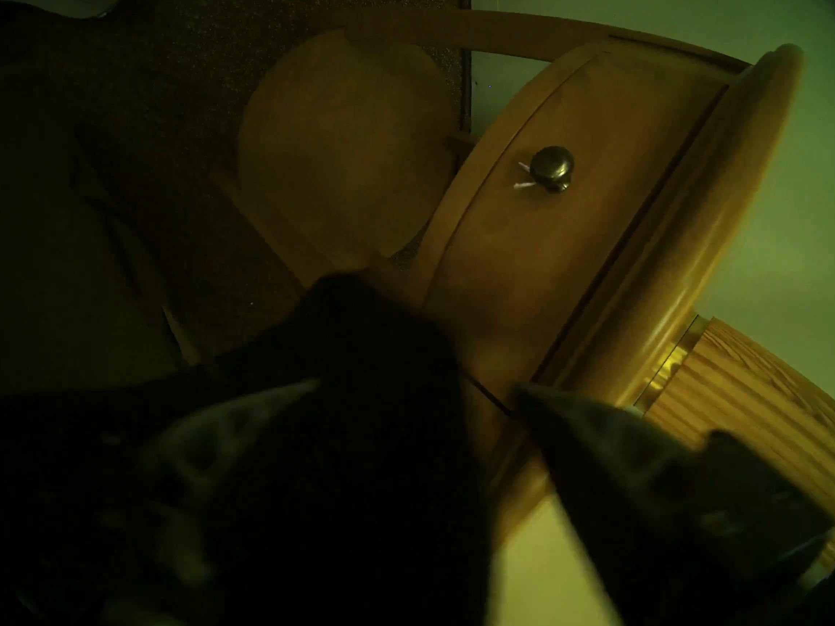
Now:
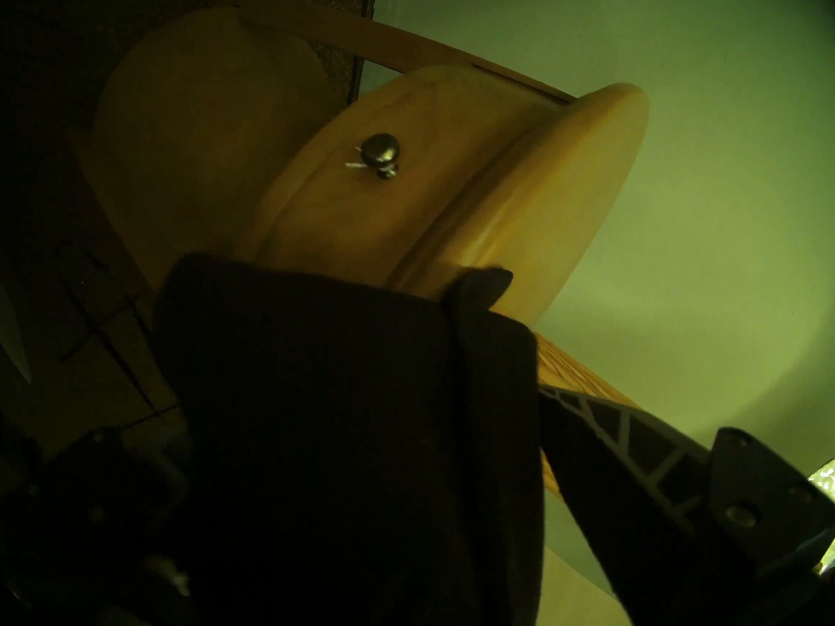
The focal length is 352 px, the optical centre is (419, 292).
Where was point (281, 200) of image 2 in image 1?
[445, 228]
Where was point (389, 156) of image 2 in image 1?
[562, 171]
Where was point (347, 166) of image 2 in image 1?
[515, 186]
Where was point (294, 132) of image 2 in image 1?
[418, 136]
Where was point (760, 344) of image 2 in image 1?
out of view
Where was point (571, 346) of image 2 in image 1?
[743, 321]
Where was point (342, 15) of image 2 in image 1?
[453, 12]
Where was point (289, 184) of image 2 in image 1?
[450, 211]
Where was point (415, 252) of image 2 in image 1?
[609, 277]
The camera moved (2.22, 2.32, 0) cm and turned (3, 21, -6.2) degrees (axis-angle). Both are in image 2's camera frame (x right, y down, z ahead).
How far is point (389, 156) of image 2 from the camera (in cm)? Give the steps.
Match in image 1: (562, 171)
Lens distortion: small
Corrected for the turn = (562, 171) rotated by (-3, -21, 6.2) degrees = (435, 208)
Shift in y = 208 - 156 = 52 px
Pixels from centre = 208 - 292 = -84 px
Depth = (focal length * move down - pixels from centre * move ahead) / shift = (352 * 2.32 - (-84) * 0) / 52 = (816.64 - 0) / 52 = 816.64 / 52 = 15.7 cm
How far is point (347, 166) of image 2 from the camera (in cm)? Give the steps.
Match in image 1: (515, 186)
Lens distortion: small
Corrected for the turn = (515, 186) rotated by (-3, -21, 6.2) degrees = (393, 213)
Shift in y = 213 - 166 = 47 px
Pixels from centre = 213 - 292 = -79 px
Depth = (focal length * move down - pixels from centre * move ahead) / shift = (352 * 2.32 - (-79) * 0) / 47 = (816.64 - 0) / 47 = 816.64 / 47 = 17.4 cm
